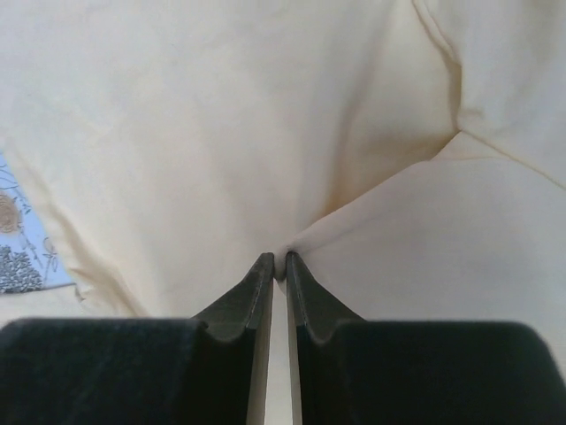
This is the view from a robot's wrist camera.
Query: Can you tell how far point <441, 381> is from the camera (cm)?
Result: Around 3.0 cm
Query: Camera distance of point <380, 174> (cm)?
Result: Around 16.9 cm
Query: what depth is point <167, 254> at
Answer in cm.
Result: Around 21.0 cm
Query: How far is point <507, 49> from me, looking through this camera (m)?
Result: Around 0.141 m
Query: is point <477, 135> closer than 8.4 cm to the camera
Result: No
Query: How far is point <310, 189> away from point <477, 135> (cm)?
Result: Around 7.9 cm
